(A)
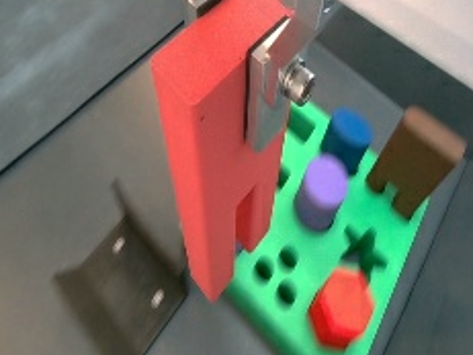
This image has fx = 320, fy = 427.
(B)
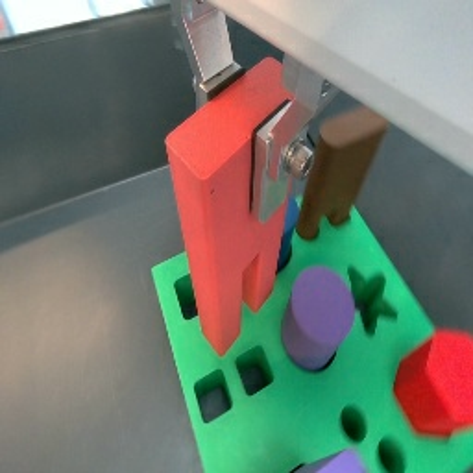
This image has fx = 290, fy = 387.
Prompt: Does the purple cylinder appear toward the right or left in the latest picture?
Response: Right.

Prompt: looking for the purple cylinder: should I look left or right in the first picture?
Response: Right.

